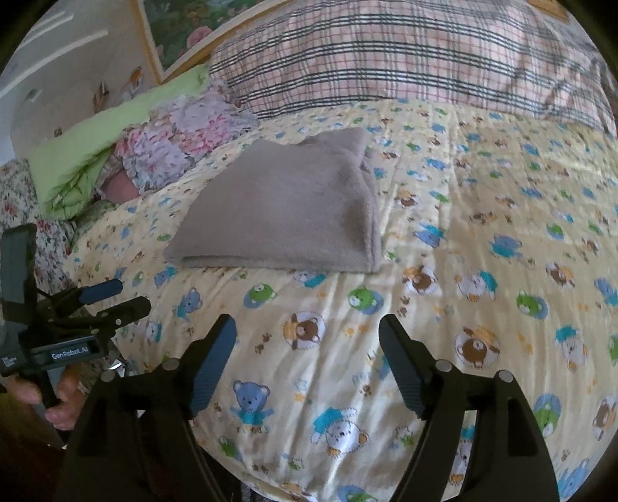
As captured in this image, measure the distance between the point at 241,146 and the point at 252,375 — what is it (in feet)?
1.89

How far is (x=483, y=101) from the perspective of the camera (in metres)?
0.34

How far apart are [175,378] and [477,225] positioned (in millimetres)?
260

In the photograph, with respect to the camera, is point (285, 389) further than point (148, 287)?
No

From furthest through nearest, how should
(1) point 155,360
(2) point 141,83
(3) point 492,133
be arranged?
(2) point 141,83 → (3) point 492,133 → (1) point 155,360

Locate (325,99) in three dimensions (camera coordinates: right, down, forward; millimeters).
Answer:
(50, -415, 531)

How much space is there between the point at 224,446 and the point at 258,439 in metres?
0.03

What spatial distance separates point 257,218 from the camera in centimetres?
21.4

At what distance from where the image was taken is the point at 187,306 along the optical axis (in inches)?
7.97

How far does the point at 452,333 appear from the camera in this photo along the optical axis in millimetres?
126

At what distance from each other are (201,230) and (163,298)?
86 mm

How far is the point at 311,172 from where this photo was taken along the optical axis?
0.760 ft

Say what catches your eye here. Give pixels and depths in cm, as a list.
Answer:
- quilt [502,216]: 18.2 cm

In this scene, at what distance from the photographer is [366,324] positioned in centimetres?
15.2

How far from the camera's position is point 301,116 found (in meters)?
0.56

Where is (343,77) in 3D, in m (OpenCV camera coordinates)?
(0.091, -0.448, 0.471)

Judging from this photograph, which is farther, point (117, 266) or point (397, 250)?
point (117, 266)

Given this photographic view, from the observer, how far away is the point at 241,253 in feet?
0.68
